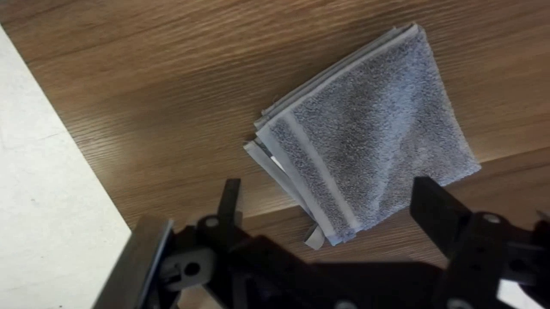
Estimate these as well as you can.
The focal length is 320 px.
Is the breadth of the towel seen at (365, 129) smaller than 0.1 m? no
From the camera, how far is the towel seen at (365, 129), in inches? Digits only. 13
